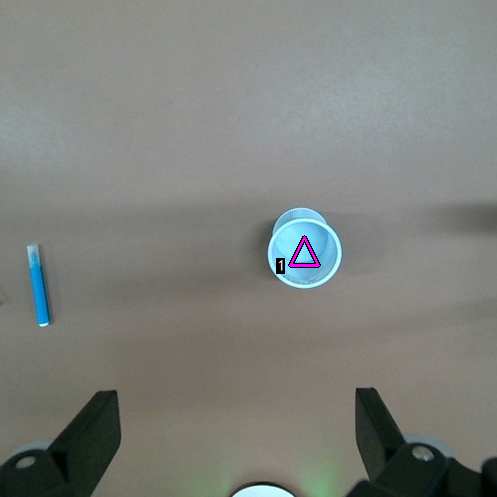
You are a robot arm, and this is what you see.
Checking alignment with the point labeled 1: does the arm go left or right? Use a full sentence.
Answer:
With respect to the fingers, the point labeled 1 is located on the right.
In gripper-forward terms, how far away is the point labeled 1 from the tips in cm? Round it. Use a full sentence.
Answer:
Depth-wise, along the approach, the point labeled 1 lies in front of the fingers by 42 cm.
